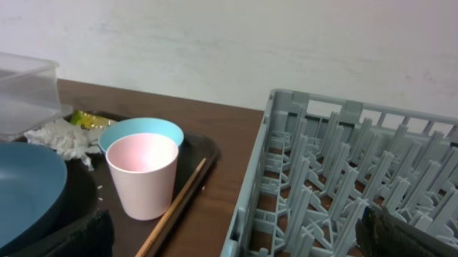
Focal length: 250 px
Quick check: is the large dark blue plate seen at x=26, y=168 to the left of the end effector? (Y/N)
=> Y
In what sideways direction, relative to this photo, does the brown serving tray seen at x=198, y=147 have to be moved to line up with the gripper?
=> right
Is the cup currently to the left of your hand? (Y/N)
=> Y
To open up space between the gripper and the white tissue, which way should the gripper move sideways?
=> right
